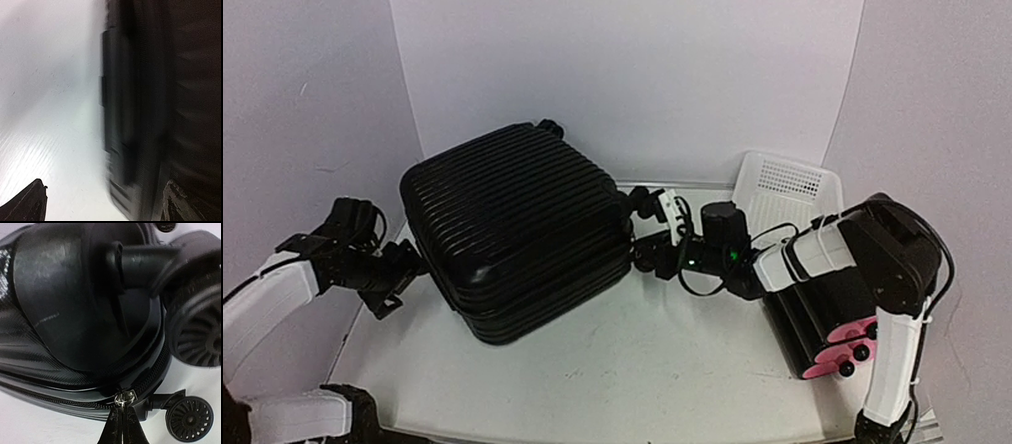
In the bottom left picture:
Give the depth of pixel (x=100, y=422) relative to the camera. Use a full sentence.
The distance from the camera to pixel (x=100, y=422) is 196 millimetres.
Pixel (x=16, y=403) — depth? Use a full sentence.
Pixel (x=16, y=403) lies at roughly 245 millimetres from the camera.
At what distance from the camera does pixel (x=20, y=429) appear? Use a full sentence.
Along the camera's viewing axis, pixel (x=20, y=429) is 206 millimetres out.
What distance is pixel (x=137, y=426) from the camera at? Use a full sentence.
Measured from the camera, pixel (x=137, y=426) is 69 millimetres away.
how far apart pixel (x=14, y=419) and pixel (x=77, y=435)
Use a full sentence.
The Euclidean distance from pixel (x=14, y=419) to pixel (x=77, y=435) measures 133 millimetres.
Quick one: depth of pixel (x=154, y=427)? Use a full sentence.
Looking through the camera, pixel (x=154, y=427) is about 172 millimetres away.
